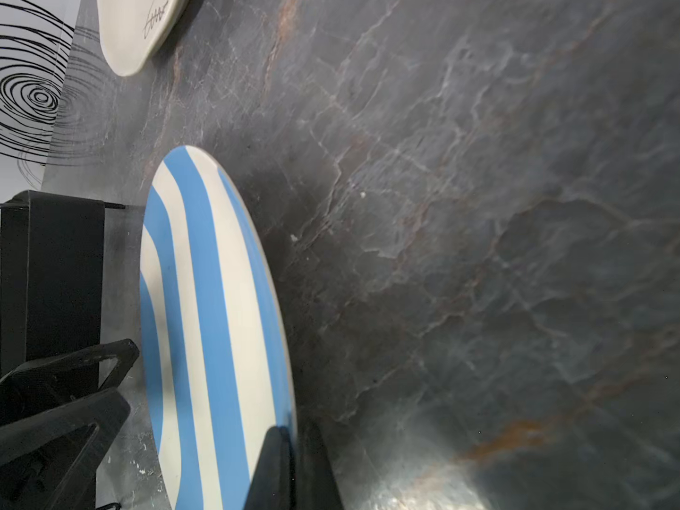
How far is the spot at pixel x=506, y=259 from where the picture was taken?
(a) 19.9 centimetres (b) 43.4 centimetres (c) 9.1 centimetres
(c) 9.1 centimetres
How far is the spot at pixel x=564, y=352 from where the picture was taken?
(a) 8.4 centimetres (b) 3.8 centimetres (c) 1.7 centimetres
(a) 8.4 centimetres
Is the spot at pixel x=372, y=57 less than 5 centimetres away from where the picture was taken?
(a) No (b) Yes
(a) No
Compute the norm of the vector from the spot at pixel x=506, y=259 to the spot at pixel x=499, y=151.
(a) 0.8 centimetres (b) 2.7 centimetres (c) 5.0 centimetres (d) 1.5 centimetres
(b) 2.7 centimetres
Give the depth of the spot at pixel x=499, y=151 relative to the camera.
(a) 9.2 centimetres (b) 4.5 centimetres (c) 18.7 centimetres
(a) 9.2 centimetres
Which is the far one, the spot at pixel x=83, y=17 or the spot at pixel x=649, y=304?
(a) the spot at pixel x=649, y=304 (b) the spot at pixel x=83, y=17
(b) the spot at pixel x=83, y=17
